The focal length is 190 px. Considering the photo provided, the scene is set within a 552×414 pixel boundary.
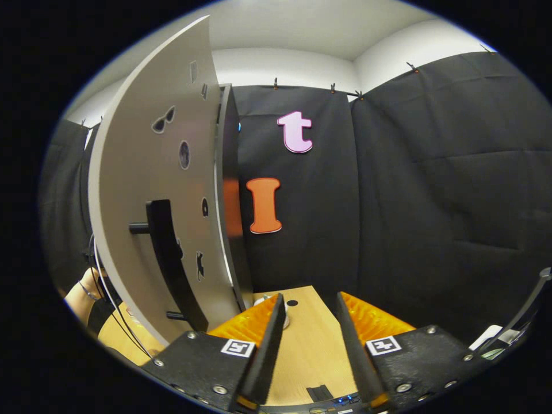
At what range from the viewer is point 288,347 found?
0.306 metres

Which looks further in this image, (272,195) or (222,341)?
(272,195)

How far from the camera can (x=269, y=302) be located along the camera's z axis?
0.129 metres

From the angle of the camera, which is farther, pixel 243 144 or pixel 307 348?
pixel 243 144

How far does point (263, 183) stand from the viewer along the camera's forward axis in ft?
1.924

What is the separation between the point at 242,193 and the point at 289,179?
0.165 m

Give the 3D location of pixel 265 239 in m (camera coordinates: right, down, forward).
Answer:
(-0.038, 0.124, 0.616)

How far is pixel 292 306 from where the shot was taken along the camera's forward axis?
48.0 cm

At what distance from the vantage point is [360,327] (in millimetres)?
70

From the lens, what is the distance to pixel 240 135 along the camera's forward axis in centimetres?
56.6

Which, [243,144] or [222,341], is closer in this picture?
[222,341]

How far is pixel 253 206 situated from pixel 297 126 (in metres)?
0.354

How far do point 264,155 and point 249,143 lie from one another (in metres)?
0.069

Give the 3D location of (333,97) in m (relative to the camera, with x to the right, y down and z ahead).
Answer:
(0.213, -0.523, 0.616)

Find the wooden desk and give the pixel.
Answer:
(310, 339)

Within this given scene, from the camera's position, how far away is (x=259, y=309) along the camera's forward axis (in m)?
0.116

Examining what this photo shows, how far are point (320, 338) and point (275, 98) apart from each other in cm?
85.3

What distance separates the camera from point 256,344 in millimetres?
63
